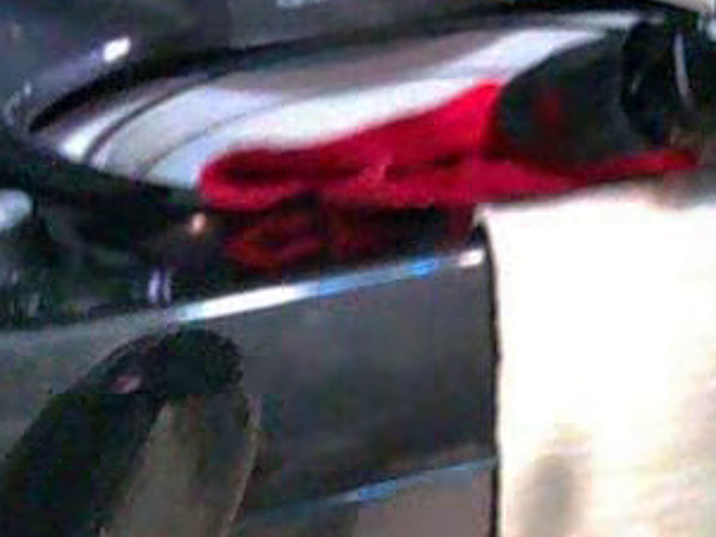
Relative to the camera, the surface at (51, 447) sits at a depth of 8 cm.
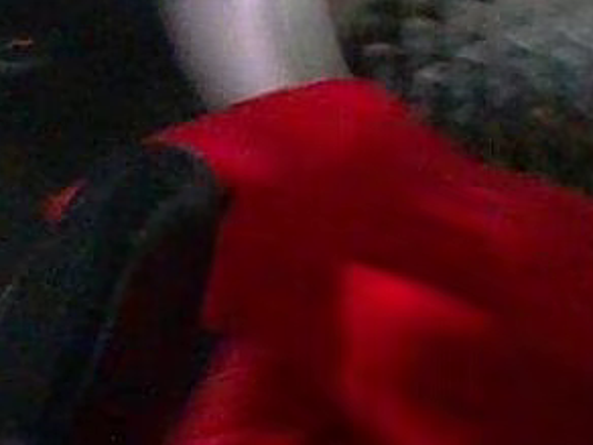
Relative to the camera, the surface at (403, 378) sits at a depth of 10 cm.
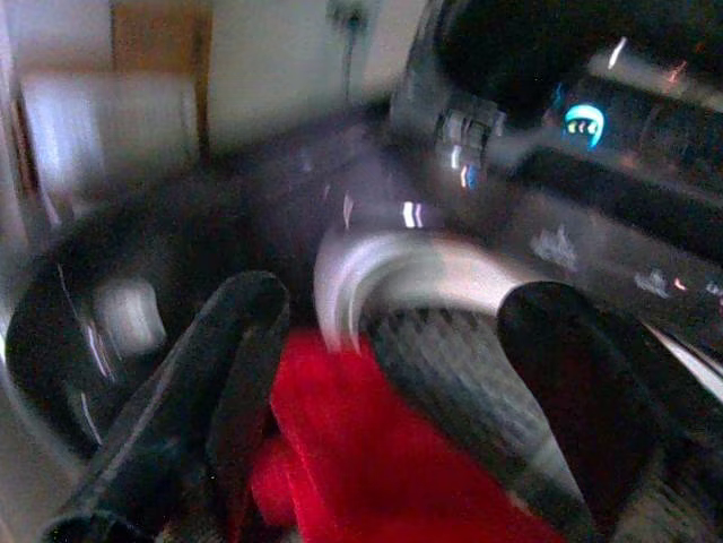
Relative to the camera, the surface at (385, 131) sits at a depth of 41 cm.
